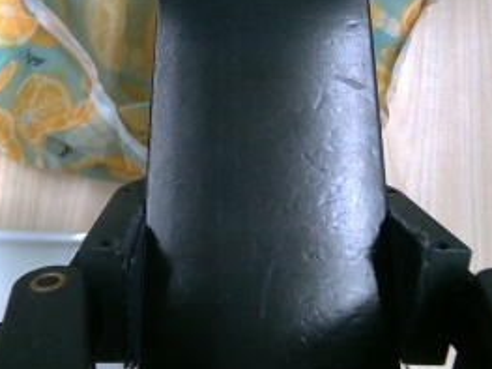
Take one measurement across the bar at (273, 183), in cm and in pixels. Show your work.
Real size ≈ 4.8 cm
Edges: (148, 183), (382, 183)
Apparent size = 382 - 148 = 234 px
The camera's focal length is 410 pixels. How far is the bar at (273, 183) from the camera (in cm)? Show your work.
Distance = focal length · real size / apparent size = 410 · 4.8 / 234 = 8.4 cm
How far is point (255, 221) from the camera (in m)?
0.08
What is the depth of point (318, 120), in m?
0.09
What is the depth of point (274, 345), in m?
0.07
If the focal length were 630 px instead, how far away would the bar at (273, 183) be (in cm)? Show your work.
Distance = focal length · real size / apparent size = 630 · 4.8 / 234 = 12.9 cm
